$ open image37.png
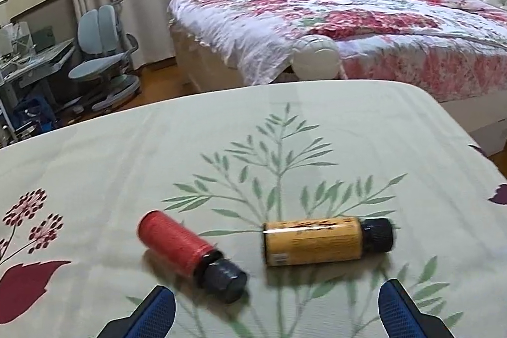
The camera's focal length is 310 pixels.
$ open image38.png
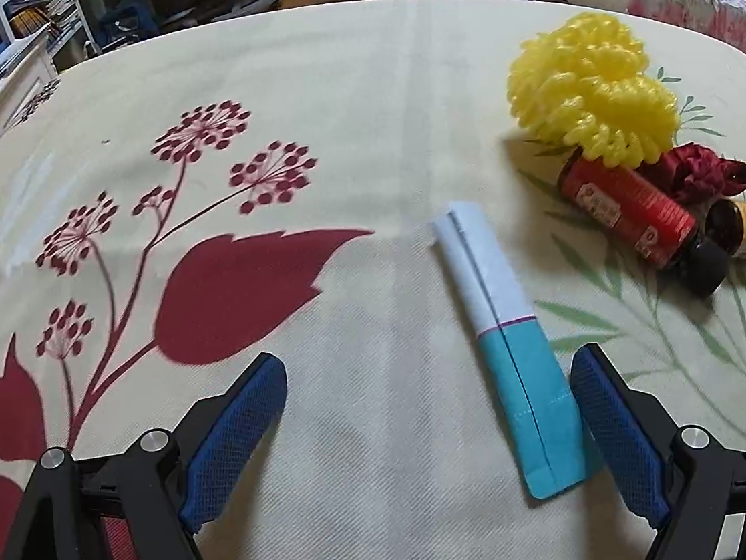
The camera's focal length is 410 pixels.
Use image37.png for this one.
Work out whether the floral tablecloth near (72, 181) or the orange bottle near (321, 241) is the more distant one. the floral tablecloth
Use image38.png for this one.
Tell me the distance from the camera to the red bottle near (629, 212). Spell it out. thirteen centimetres
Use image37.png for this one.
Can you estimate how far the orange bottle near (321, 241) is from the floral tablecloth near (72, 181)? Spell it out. twenty-four centimetres
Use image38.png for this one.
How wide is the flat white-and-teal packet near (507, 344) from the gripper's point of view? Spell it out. two centimetres
